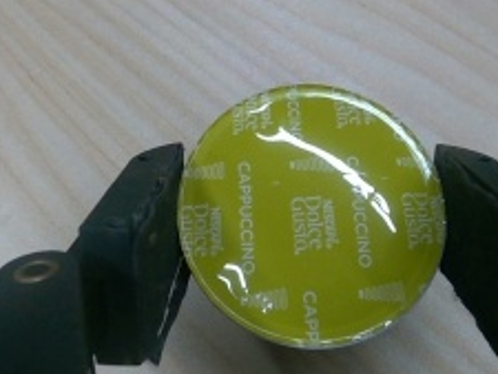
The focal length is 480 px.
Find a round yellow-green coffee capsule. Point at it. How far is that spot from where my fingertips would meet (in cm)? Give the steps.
Where the fingertips would meet: at (305, 176), depth ≈ 11.2 cm
Round yellow-green coffee capsule: at (310, 200), depth ≈ 8.0 cm
Forward = object depth − fingertip depth = 8.0 − 11.2 = -3.2 cm
Right of the fingertips ≈ -0.2 cm
Down from the fingertips ≈ 0.2 cm
Total distance = √(forward² + right² + down²) = √((-3.2)² + (-0.2)² + 0.2²) = 3.2 cm
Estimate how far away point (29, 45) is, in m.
0.150
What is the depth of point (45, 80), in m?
0.145
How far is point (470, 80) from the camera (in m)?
0.147
